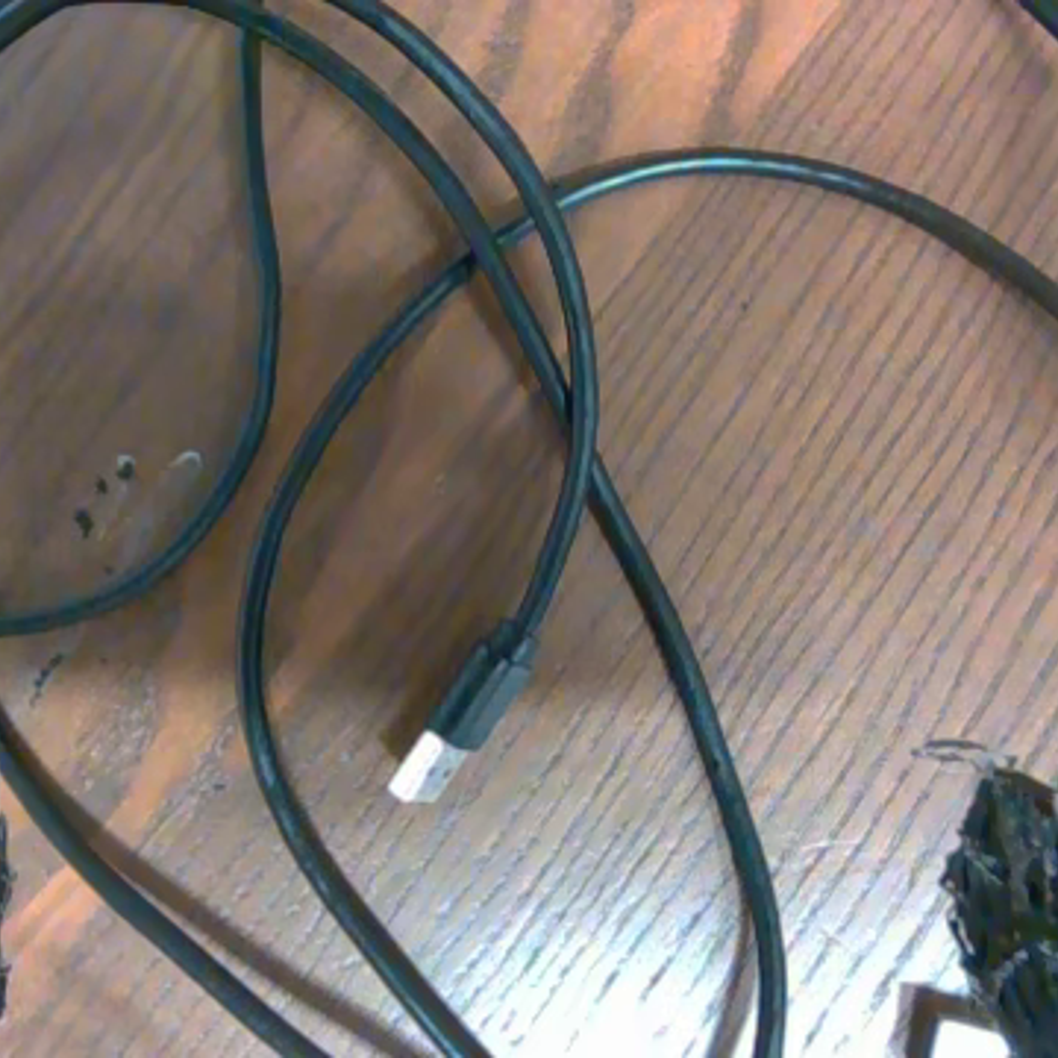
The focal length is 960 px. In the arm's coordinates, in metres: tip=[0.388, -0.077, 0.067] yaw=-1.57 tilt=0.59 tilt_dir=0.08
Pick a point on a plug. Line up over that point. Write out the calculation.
Plug: pixel (492, 677)
Spot straight below the gripper: (486, 788)
Gap right in the picture ≈ 0.001 m
Gap up in the picture ≈ 0.020 m
Picture right, in the arm's axes = (cos(yaw), sin(yaw)) = (cos(-1.57), sin(-1.57)) = (0.001, -1.000)
Picture up, in the arm's axes = (-sin(yaw), cos(yaw)) = (1.000, 0.001)
Move = gap right × picture right + gap up × picture up = 0.001 × (0.001, -1.000) + 0.020 × (1.000, 0.001) = (0.020, -0.001) m
Goal = tip + move = (0.388, -0.077) + (0.020, -0.001) = (0.408, -0.078) m
Length of the move = √(0.020² + (-0.001)²) = 0.02002 m
Lined up already (within 0.02 m)? 0.02002 ≥ 0.02, so no
